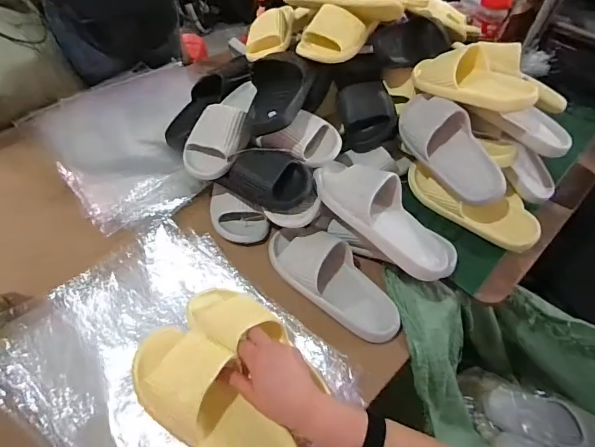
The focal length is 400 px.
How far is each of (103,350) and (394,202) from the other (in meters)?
0.512

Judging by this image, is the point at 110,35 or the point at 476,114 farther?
the point at 110,35

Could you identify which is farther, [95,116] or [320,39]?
[95,116]

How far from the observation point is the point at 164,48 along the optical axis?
1062mm

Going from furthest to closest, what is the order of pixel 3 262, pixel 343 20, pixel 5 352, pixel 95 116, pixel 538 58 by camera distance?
pixel 538 58 → pixel 95 116 → pixel 343 20 → pixel 3 262 → pixel 5 352

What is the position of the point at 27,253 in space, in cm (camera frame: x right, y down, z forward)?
(-48.0, 5.4, 70.6)

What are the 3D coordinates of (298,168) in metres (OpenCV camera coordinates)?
(0.002, -0.097, 0.707)

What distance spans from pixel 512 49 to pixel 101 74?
995 millimetres

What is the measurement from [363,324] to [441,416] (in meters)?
0.218

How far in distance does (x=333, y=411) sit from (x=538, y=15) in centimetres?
138.3

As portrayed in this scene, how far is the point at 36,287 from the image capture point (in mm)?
677

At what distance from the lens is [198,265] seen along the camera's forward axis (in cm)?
67.2

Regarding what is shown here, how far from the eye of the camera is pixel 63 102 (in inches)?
36.94

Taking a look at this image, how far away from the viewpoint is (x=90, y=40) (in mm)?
1015

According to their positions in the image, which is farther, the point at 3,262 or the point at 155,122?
the point at 155,122

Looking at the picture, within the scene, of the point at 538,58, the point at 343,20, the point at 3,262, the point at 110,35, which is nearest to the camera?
the point at 3,262

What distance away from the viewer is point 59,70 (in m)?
0.981

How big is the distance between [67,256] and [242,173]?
14.07 inches

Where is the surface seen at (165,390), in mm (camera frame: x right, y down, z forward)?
(-155, 194, 464)

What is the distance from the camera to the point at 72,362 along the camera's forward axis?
552 mm

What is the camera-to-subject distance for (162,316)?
2.033 feet

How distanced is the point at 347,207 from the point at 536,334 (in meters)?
0.553

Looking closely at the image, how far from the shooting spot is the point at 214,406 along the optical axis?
1.560 ft
